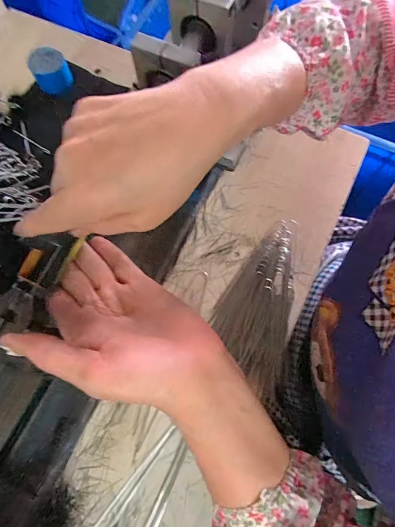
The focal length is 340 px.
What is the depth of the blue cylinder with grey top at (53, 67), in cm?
47.7
